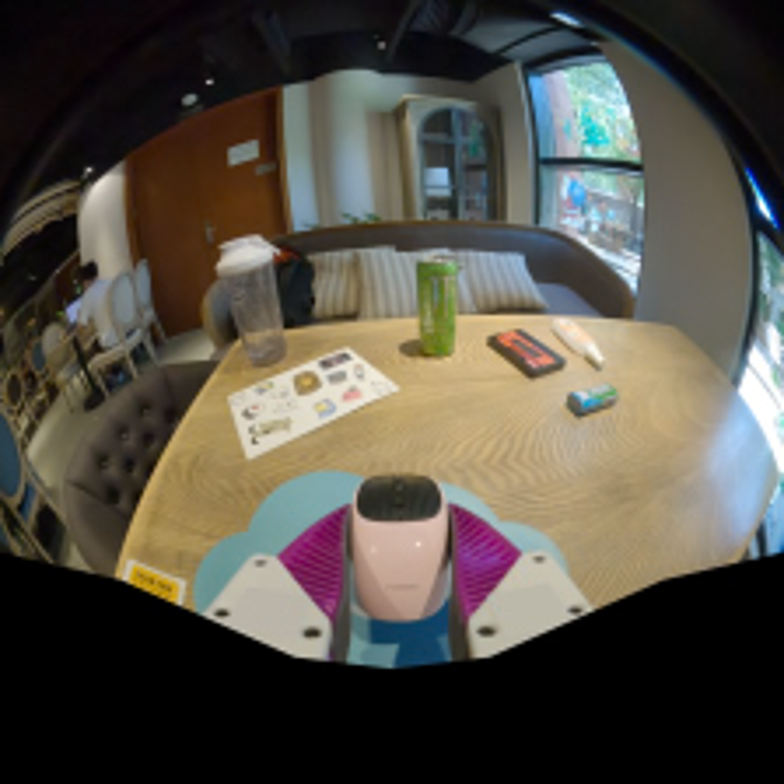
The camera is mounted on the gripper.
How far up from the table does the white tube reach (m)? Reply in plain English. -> Its top is 0.021 m up.
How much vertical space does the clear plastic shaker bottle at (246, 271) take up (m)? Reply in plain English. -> It stands 0.203 m high.
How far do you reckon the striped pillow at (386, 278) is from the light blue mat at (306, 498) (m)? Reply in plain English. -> Roughly 1.060 m.
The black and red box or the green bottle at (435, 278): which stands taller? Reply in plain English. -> The green bottle is taller.
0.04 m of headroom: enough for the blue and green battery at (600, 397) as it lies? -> yes
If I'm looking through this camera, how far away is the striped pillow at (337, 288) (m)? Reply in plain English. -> 1.250 m, roughly.
